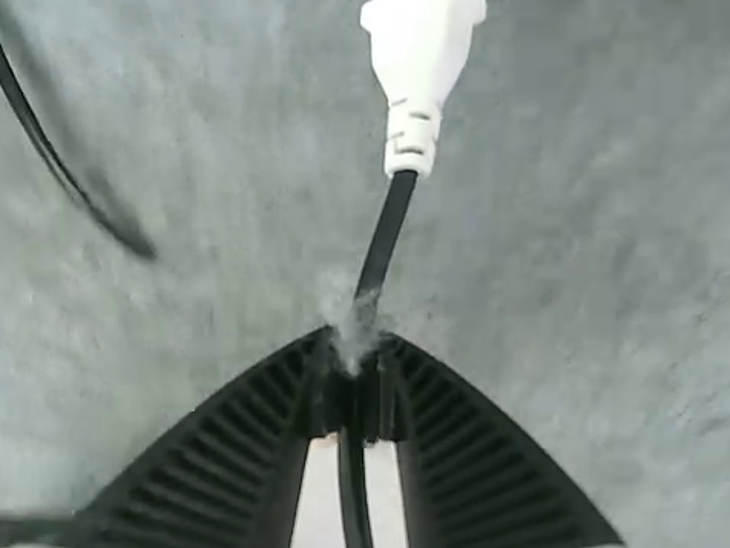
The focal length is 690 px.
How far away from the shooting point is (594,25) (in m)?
0.18

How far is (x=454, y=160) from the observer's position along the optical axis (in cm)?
19.7

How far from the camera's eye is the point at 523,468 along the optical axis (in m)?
0.10

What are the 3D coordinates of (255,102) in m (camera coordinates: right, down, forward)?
(-0.031, -0.048, 0.194)

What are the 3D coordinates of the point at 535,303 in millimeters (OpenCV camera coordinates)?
(54, 9, 217)

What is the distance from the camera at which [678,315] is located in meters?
0.21

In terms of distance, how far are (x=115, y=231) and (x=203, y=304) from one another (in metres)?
0.04

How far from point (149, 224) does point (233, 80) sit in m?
0.05

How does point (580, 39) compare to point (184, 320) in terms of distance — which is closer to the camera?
point (580, 39)

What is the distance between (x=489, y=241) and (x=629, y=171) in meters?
0.04

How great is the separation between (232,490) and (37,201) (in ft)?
0.51

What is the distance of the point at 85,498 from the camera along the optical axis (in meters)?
0.28

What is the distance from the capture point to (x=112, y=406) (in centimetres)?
25.0

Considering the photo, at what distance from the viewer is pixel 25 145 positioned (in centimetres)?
20.6

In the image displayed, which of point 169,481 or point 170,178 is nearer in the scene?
point 169,481

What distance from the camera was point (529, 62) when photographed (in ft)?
0.60

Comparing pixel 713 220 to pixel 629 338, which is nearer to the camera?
pixel 713 220

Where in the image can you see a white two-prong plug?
[422, 42]
